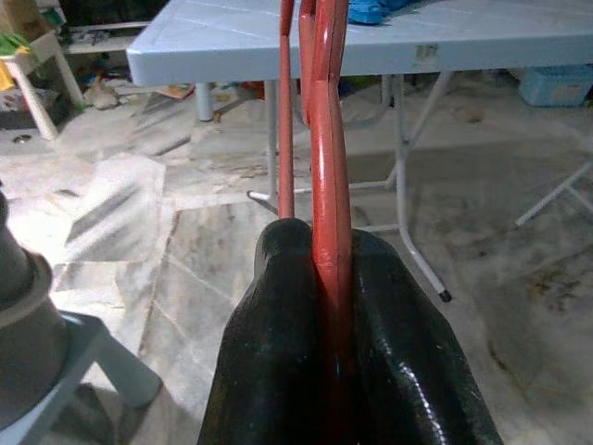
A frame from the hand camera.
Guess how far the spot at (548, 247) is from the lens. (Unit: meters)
1.190 meters
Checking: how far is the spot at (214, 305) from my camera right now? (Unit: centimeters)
105.0 centimeters
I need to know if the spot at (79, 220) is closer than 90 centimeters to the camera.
no
